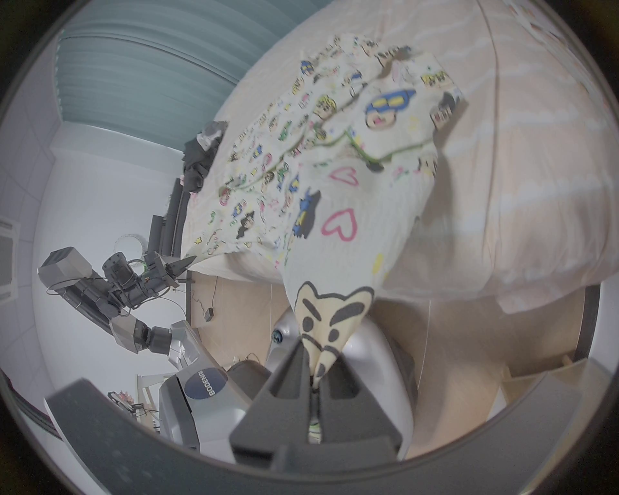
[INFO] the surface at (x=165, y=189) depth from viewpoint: 196 centimeters.
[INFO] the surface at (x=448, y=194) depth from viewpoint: 12 centimeters.
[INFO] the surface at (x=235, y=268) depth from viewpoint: 42 centimeters.
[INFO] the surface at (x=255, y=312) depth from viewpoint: 104 centimeters.
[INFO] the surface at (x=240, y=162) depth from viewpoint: 45 centimeters.
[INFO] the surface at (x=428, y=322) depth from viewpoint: 42 centimeters.
